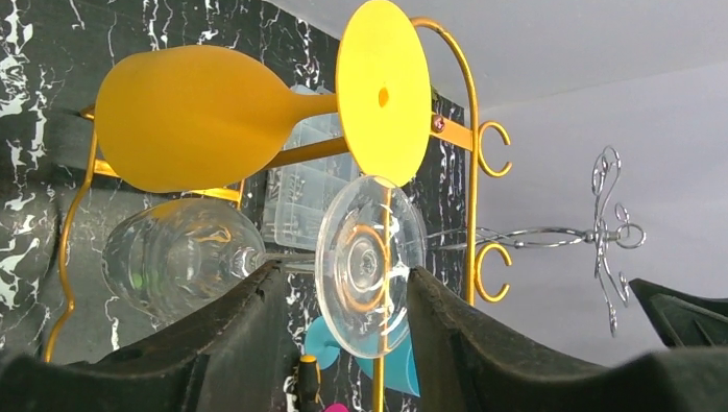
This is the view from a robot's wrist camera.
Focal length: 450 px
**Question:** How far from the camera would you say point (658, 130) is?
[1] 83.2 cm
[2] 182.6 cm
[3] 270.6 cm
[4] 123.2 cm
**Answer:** [1]

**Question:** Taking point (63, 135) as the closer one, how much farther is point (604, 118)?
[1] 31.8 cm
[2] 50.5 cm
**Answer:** [2]

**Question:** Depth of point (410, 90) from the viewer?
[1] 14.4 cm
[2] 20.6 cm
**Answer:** [2]

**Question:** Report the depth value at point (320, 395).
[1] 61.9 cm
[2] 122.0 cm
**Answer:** [1]

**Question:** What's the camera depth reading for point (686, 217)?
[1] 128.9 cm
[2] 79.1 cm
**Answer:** [2]

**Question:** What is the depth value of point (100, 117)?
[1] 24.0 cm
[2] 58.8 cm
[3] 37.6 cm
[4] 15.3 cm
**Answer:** [1]

